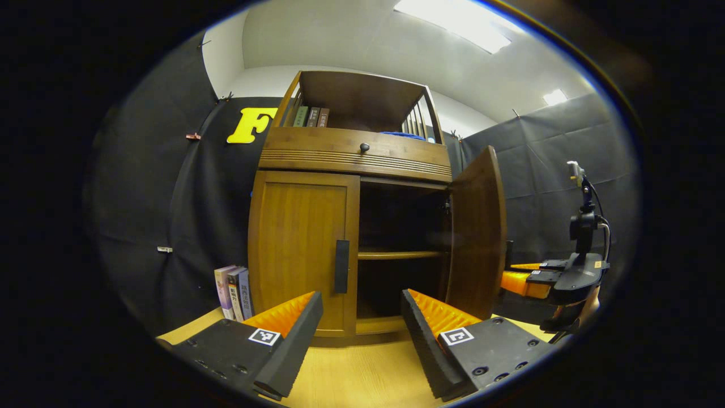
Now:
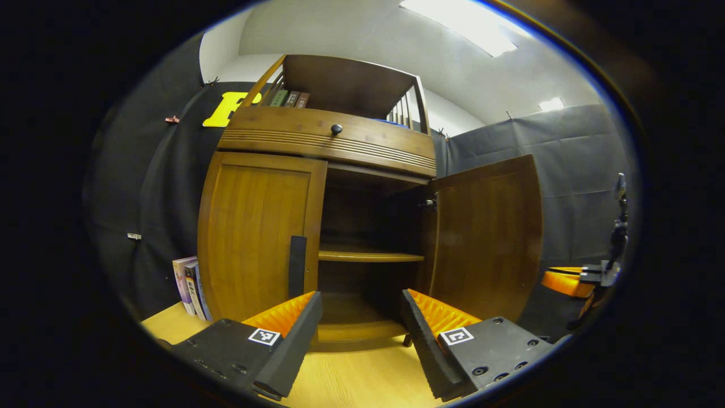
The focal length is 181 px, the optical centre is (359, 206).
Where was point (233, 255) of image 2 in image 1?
[282, 261]
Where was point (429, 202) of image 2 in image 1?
[447, 204]
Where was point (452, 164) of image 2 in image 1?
[466, 164]
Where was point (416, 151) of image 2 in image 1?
[432, 161]
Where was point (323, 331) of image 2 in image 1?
[359, 325]
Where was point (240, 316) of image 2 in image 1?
hidden
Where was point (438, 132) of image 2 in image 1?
[451, 135]
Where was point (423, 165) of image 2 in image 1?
[440, 173]
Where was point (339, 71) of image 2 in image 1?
[353, 86]
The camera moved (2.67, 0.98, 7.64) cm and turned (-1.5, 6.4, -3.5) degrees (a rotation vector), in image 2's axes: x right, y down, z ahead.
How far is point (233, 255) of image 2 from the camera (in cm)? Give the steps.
Same point in image 1: (282, 261)
Lens distortion: too large to triangulate
Depth ≈ 30.6 cm
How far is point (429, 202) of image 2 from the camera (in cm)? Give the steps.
Same point in image 1: (447, 204)
Lens distortion: too large to triangulate
Depth ≈ 44.7 cm
